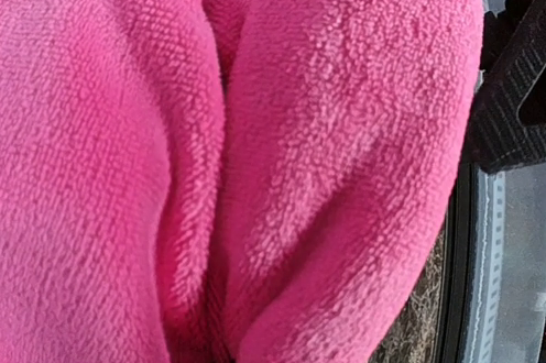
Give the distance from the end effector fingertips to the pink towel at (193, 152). 6.1cm, roughly.
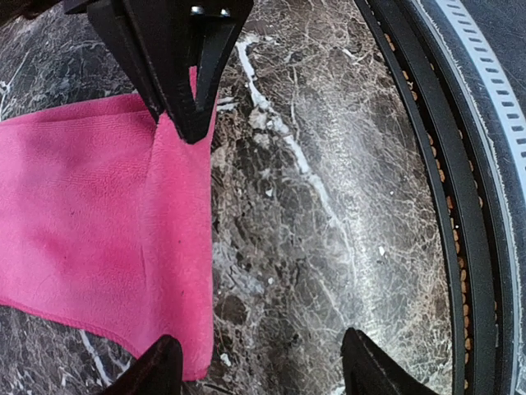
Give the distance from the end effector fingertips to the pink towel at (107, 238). 10.4cm, roughly.
